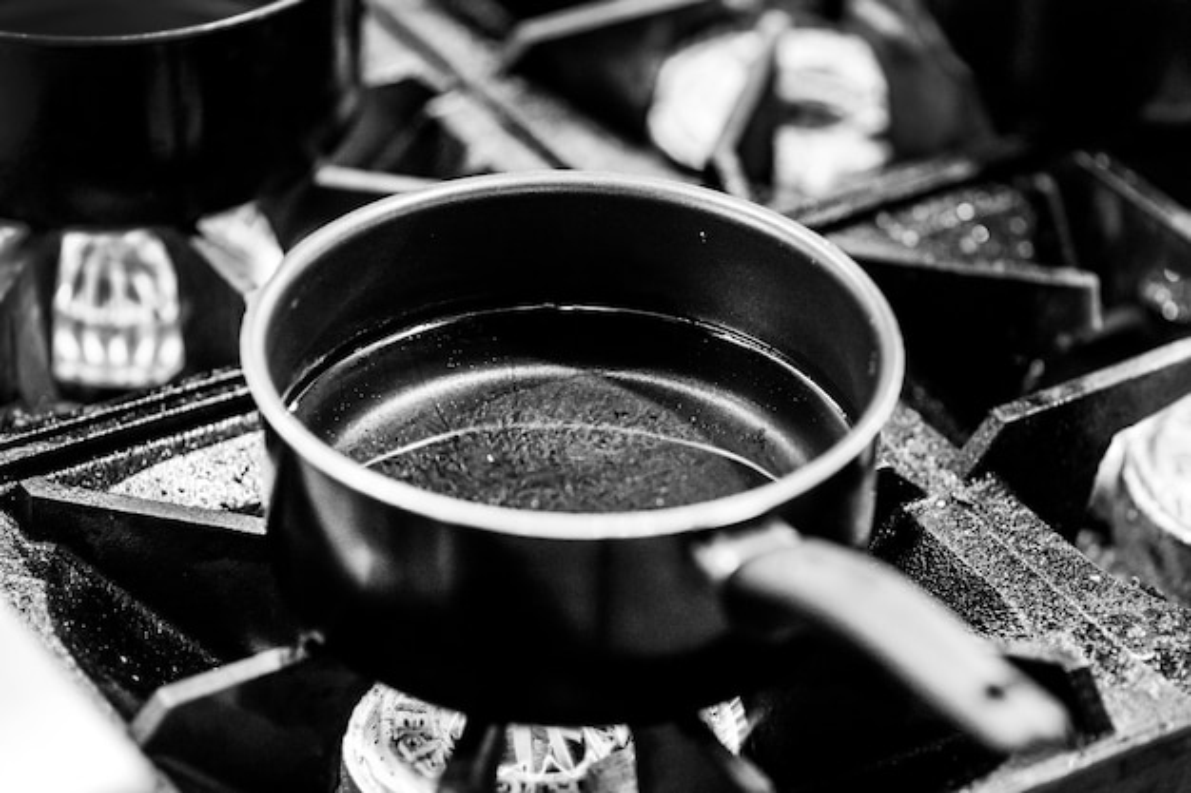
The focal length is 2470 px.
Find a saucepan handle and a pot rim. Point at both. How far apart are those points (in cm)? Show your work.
Saucepan handle: pixel (881, 628), depth ≈ 56.1 cm
Pot rim: pixel (571, 520), depth ≈ 59.0 cm
Difference in the image plane ≈ 7.4 cm
Depth difference = 59.0 − 56.1 = 2.9 cm
Distance = √(difference in the image plane² + depth difference²) = √(7.4² + 2.9²) = 7.9 cm
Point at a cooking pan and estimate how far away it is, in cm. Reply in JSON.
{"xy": [590, 457], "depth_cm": 69.9}
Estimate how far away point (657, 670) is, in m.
0.616
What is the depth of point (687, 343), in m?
0.734
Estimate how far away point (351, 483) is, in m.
0.597
